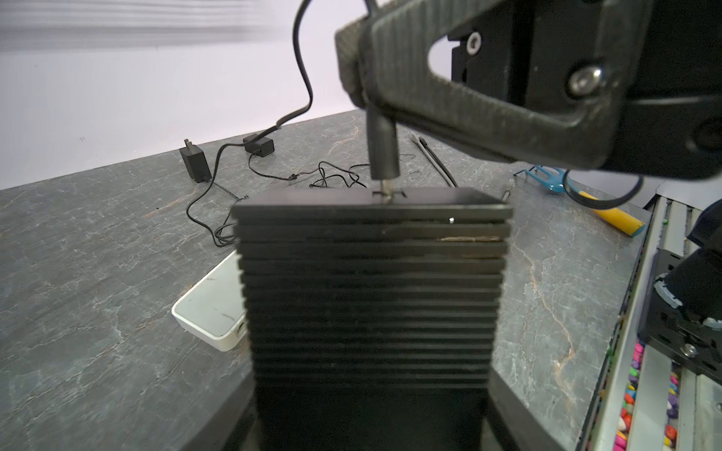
camera depth of the point at (555, 180) (inches) = 19.4
straight-line distance the point at (555, 180) to the point at (504, 327) (inches) = 14.0
viewer distance to the point at (582, 406) (inches) = 9.0
depth order the point at (593, 55) vs the point at (551, 321) - farther = point at (551, 321)
the point at (659, 173) z-depth (inches) = 2.8
